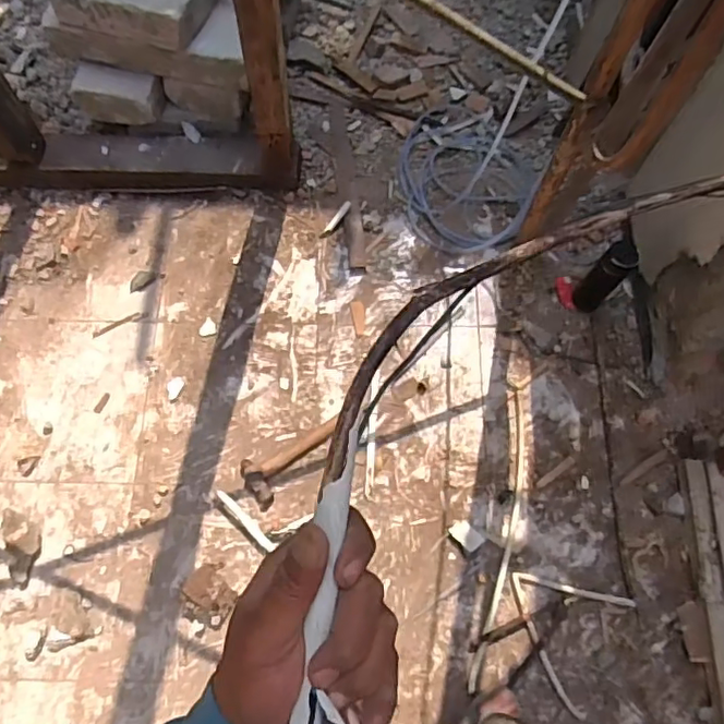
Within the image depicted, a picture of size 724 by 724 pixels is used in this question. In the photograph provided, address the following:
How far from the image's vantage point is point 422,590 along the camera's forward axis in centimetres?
131.0

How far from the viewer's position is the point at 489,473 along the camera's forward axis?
1.389m

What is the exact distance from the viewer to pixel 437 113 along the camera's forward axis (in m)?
1.720

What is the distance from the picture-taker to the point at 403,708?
123.1cm

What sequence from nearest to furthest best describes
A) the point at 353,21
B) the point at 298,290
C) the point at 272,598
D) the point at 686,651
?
the point at 272,598
the point at 686,651
the point at 298,290
the point at 353,21

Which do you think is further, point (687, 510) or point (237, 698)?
point (687, 510)

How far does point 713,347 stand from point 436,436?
0.610 m

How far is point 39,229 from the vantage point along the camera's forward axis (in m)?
1.578

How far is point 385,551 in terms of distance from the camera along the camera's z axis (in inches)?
52.57

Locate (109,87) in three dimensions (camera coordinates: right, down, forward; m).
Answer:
(-0.611, -0.664, 1.516)

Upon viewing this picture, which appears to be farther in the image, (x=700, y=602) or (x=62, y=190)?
(x=62, y=190)

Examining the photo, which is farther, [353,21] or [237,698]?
[353,21]

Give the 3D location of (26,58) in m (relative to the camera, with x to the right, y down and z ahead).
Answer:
(-0.946, -0.857, 1.767)

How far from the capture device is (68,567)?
4.307 ft

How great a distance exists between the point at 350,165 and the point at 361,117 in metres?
0.173

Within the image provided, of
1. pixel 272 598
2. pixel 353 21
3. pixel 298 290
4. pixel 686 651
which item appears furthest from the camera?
pixel 353 21

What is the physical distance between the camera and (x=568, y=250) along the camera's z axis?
1.559 metres

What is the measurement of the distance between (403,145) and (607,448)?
3.045 ft

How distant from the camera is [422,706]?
123.6cm

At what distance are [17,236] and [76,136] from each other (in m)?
0.296

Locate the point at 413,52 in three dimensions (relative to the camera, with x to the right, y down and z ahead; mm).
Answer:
(149, -889, 1802)

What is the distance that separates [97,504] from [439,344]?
0.845 meters

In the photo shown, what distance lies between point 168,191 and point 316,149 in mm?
407
